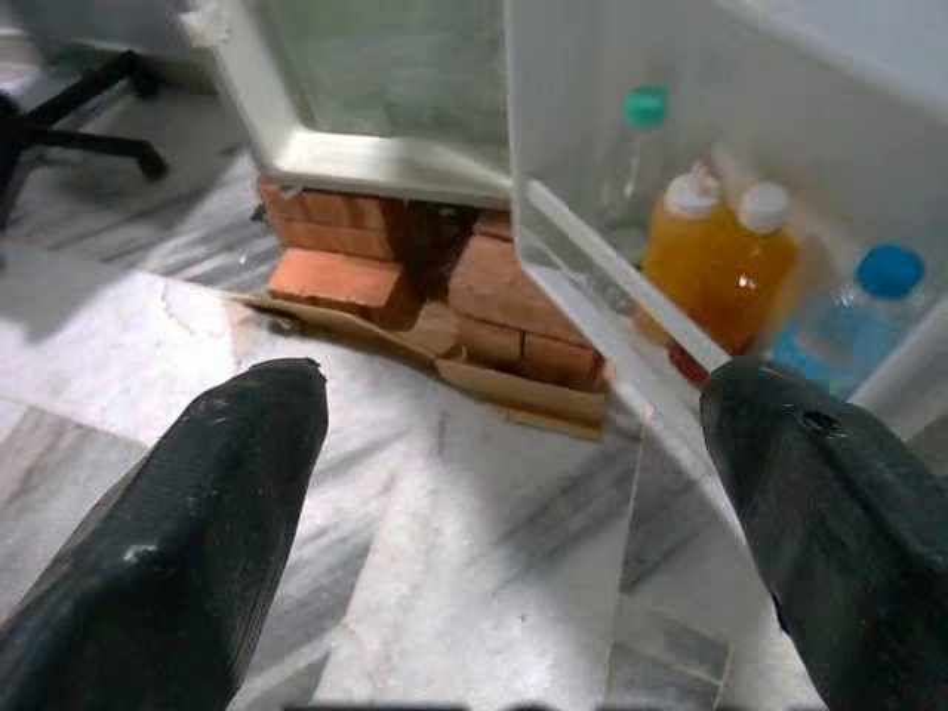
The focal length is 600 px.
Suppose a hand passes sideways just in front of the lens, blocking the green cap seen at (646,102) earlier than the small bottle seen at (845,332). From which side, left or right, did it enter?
Left.
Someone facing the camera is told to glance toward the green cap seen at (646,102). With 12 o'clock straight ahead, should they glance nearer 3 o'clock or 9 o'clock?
9 o'clock.
